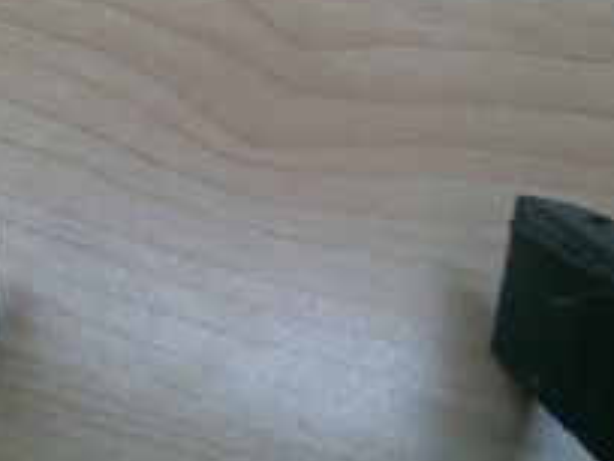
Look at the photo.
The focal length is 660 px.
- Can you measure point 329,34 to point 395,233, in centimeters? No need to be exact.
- About 4 cm, straight-line.
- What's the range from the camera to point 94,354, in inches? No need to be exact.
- About 4 in.
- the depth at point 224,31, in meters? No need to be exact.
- Roughly 0.13 m from the viewpoint.
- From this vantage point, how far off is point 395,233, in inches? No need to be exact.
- I'd say 5 in.
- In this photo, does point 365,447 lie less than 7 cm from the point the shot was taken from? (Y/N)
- N.
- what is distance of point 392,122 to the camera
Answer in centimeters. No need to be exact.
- It's about 12 cm away.
